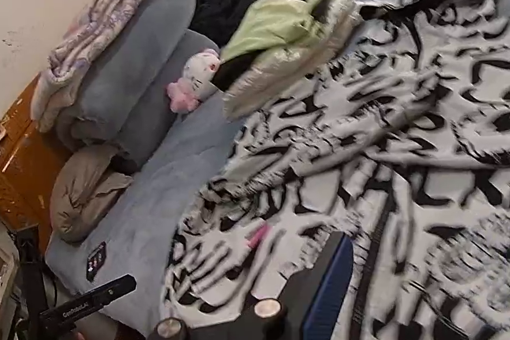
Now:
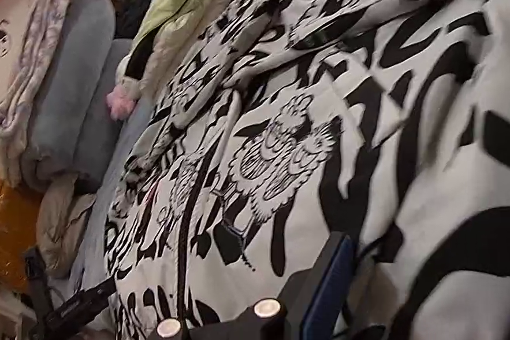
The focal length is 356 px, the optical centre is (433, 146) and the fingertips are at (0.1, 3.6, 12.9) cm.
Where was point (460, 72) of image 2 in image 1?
out of view
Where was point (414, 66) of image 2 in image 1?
out of view
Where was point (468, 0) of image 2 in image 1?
out of view
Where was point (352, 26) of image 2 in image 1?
out of view
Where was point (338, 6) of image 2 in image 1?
out of view
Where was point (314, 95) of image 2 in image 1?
out of view
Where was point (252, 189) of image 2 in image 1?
[464, 293]
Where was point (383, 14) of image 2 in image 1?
out of view
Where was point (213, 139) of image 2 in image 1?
[374, 217]
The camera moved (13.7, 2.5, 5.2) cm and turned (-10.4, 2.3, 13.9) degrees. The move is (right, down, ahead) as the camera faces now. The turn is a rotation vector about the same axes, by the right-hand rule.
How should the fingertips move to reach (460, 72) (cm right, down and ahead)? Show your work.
Match in image 1: out of view, so can't triangulate
Estimated depth ≈ 15.1 cm
Right of the camera = (x - centre x) × depth / focal length = (460 - 433) × 15.1 / 356 = 1.1 cm
Down from the camera = (y - centre y) × depth / focal length = (72 - 146) × 15.1 / 356 = -3.1 cm
From the fingertips = (right, down, depth) - fingertips = (1.1, -3.1, 15.1) - (0.1, 3.6, 12.9) = (1.0, -6.7, 2.2) cm
Between the fingers? no
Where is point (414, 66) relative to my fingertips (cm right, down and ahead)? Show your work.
Match in image 1: out of view, so can't triangulate
Estimated depth ≈ 17.7 cm
Right of the camera = (x - centre x) × depth / focal length = (414 - 433) × 17.7 / 356 = -0.9 cm
Down from the camera = (y - centre y) × depth / focal length = (66 - 146) × 17.7 / 356 = -4.0 cm
From the fingertips = (right, down, depth) - fingertips = (-0.9, -4.0, 17.7) - (0.1, 3.6, 12.9) = (-1.0, -7.6, 4.8) cm
Between the fingers? no
